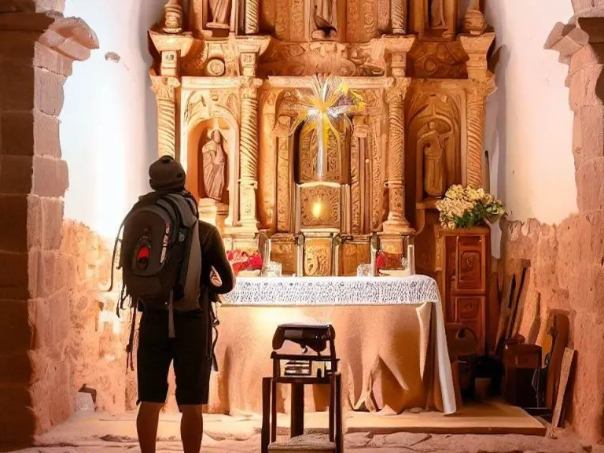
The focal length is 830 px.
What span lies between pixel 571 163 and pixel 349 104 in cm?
280

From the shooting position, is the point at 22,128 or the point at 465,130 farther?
the point at 465,130

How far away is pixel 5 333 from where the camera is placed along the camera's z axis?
5692 millimetres

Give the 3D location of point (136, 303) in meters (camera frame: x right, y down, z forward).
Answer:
(-0.86, 0.40, 4.33)

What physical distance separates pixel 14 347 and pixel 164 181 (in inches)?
83.2

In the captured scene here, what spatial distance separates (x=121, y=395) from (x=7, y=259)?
1.78m

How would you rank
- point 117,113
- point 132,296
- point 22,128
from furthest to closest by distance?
point 117,113
point 22,128
point 132,296

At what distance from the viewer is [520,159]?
7.65 meters

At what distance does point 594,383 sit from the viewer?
5537 mm

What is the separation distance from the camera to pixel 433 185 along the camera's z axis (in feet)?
28.0

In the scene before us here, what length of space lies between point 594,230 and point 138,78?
4.73 metres

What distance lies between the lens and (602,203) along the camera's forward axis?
5.52 m

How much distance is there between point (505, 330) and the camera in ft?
24.8

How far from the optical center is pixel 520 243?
7.64 meters

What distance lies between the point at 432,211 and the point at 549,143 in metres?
2.02

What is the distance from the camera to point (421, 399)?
633 centimetres

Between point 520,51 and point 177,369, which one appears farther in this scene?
point 520,51

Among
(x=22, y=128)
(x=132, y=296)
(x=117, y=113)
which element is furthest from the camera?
(x=117, y=113)

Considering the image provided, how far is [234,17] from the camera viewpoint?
8543 mm

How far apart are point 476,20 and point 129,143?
3687 millimetres

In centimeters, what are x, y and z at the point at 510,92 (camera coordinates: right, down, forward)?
(204, -132, 802)

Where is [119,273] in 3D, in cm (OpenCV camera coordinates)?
(-160, 41, 731)

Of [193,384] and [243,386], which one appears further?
[243,386]
